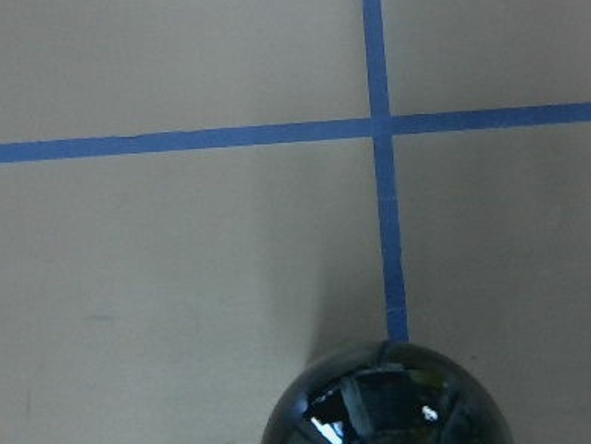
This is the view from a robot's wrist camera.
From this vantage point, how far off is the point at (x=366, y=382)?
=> About 18.7 centimetres.
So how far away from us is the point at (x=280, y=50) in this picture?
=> About 36.5 centimetres.
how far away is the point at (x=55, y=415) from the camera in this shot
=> About 34.8 centimetres.
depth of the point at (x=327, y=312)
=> About 34.7 centimetres.
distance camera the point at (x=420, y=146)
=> About 35.5 centimetres.
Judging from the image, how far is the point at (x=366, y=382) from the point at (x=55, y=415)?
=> About 21.7 centimetres.
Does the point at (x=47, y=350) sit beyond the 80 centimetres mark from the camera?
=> Nope.
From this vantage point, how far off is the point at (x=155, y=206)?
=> About 35.8 centimetres.
